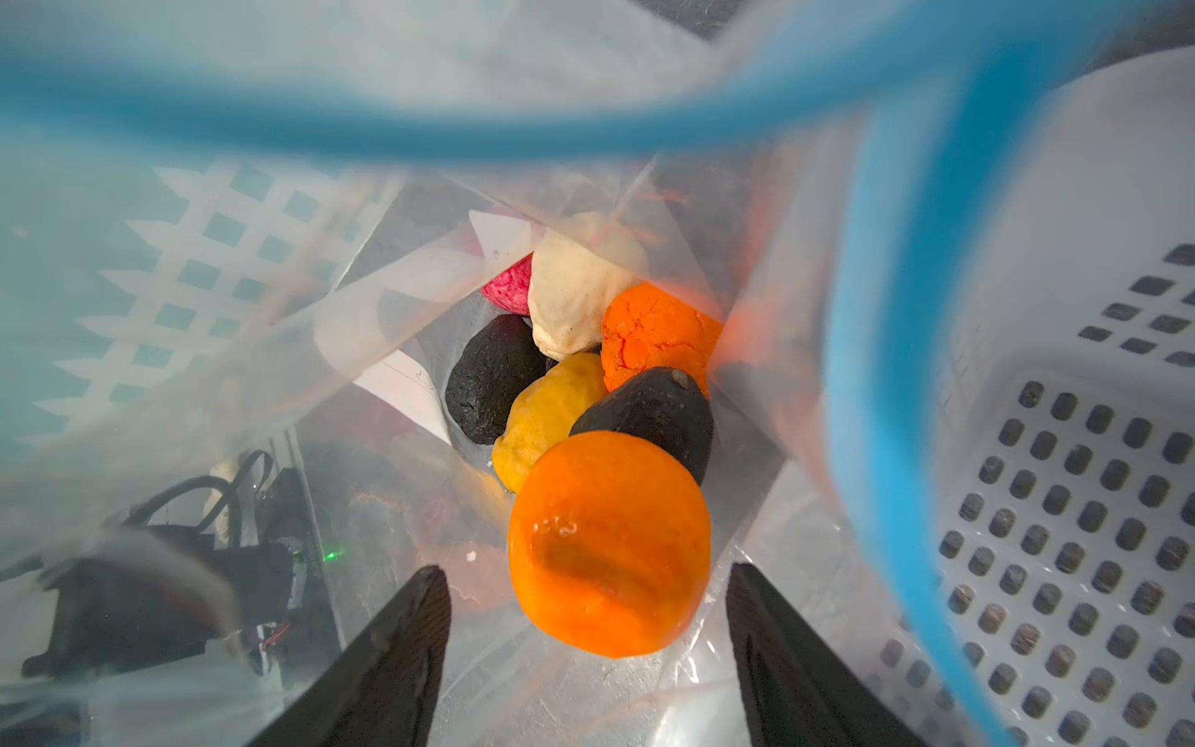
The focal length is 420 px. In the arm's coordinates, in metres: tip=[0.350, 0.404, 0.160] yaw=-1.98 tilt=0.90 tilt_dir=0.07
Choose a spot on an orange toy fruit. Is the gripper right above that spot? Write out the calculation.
Orange toy fruit: pixel (612, 515)
Spot straight below the gripper: (612, 584)
Gap right in the picture ≈ 0.000 m
Gap up in the picture ≈ 0.016 m
Picture right, in the arm's axes = (cos(yaw), sin(yaw)) = (cos(-1.98), sin(-1.98)) = (-0.398, -0.917)
Picture up, in the arm's axes = (-sin(yaw), cos(yaw)) = (0.917, -0.398)
Move = gap right * picture right + gap up * picture up = 0.000 * (-0.398, -0.917) + 0.016 * (0.917, -0.398) = (0.015, -0.006) m
Goal = tip + move = (0.350, 0.404) + (0.015, -0.006) = (0.365, 0.398) m
Length of the move = sqrt(0.015^2 + (-0.006)^2) = 0.016 m
Lined up (within 0.02 m)? 0.016 < 0.02, so yes
